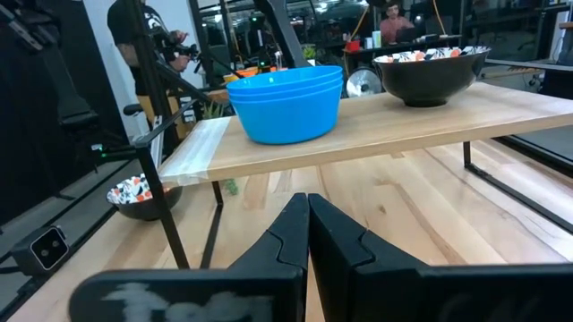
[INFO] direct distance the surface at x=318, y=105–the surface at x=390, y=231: 8 inches
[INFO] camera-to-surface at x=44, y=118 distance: 61 inches
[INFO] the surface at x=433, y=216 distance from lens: 15 inches
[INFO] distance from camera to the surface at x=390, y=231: 15 inches
